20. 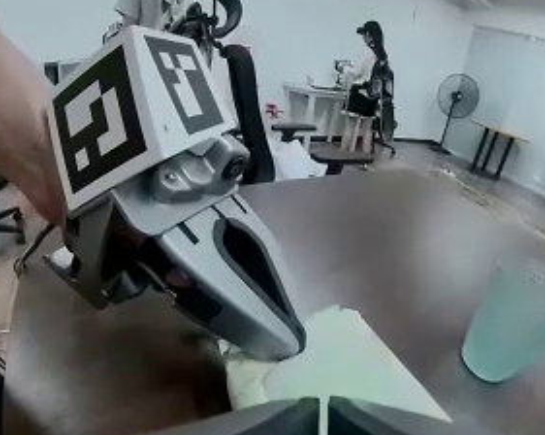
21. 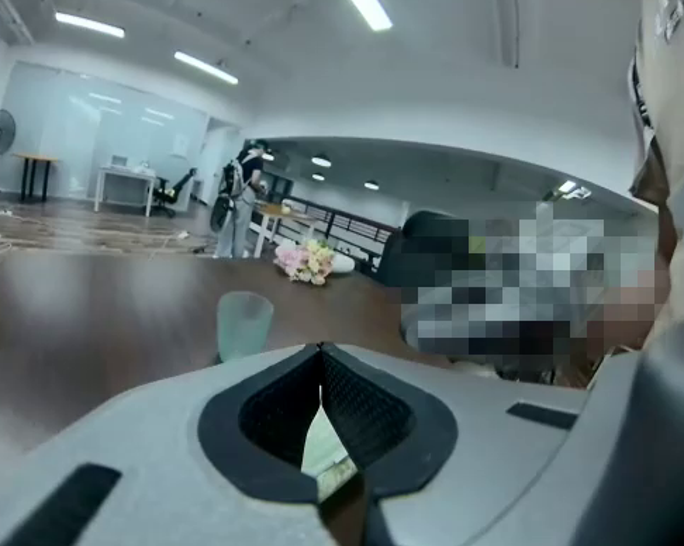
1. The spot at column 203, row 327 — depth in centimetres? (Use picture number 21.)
32.9
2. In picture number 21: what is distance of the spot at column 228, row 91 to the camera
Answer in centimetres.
341.4
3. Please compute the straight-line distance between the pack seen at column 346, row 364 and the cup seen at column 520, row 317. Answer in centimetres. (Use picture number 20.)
13.9
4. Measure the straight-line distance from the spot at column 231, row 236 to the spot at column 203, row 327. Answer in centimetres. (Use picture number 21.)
234.6
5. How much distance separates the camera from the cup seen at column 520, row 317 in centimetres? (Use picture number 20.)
15.9
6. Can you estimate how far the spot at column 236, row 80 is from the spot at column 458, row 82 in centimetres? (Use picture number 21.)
366.3
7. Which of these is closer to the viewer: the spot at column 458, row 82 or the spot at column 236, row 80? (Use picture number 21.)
spot at column 458, row 82
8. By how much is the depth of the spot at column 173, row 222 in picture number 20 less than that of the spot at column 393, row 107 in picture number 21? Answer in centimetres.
227.0
